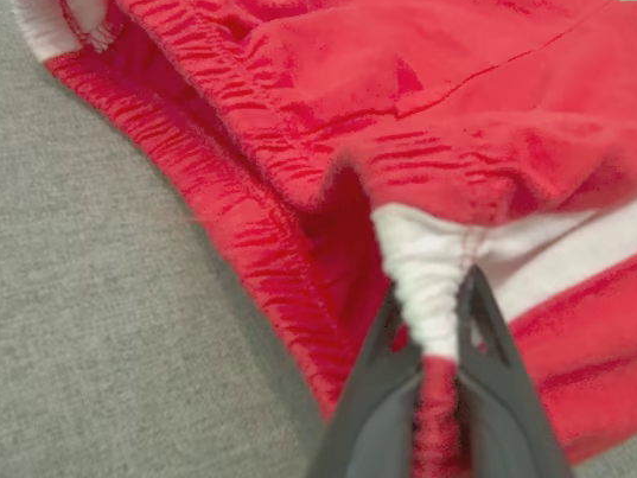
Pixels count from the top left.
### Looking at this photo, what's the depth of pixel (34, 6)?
185 mm.

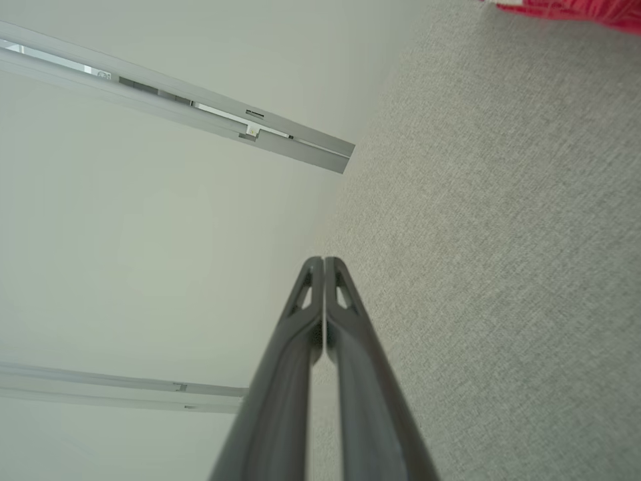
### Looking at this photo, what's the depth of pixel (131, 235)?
811 mm.

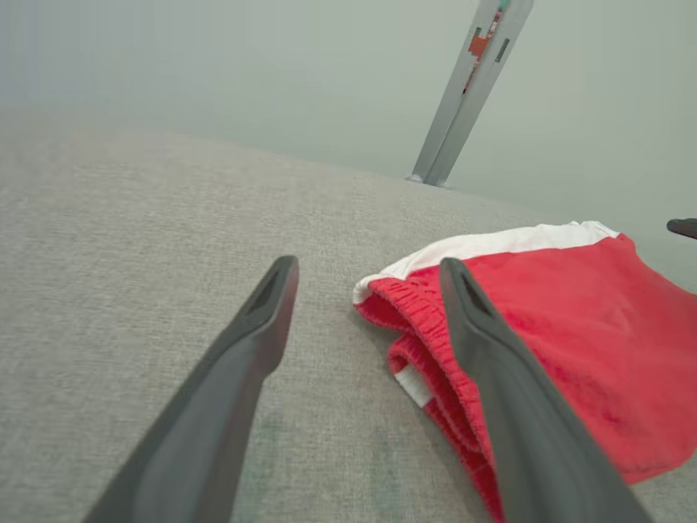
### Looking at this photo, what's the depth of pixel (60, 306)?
168 mm.

